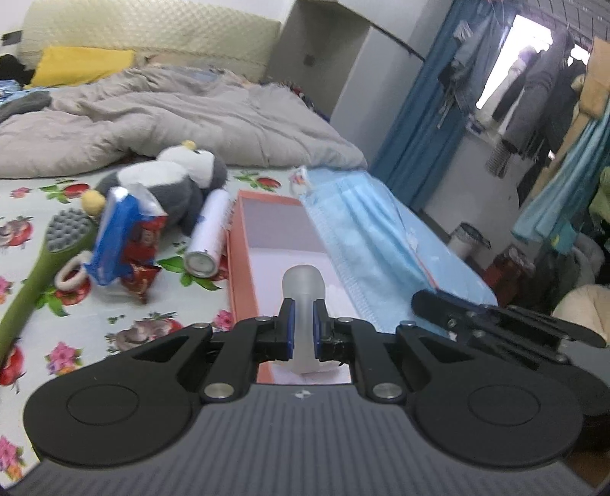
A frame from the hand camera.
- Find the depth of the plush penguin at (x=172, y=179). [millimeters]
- 445 mm
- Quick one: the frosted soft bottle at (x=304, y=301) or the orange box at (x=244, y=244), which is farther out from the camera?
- the orange box
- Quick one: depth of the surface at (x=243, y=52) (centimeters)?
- 164.6 cm
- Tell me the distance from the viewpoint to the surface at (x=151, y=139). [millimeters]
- 578 mm
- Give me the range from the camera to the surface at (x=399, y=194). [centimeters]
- 242.0 cm
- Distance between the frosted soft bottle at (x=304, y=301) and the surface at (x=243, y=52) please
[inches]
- 80.8 in
